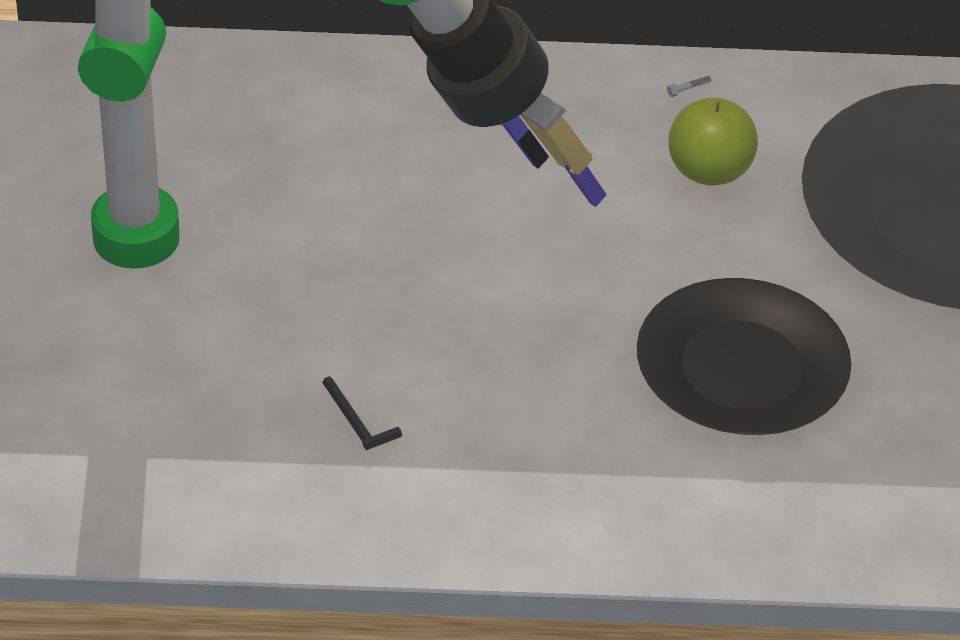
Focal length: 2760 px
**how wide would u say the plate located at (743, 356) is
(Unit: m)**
About 0.16 meters.

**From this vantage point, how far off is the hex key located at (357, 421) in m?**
2.05 meters from the camera.

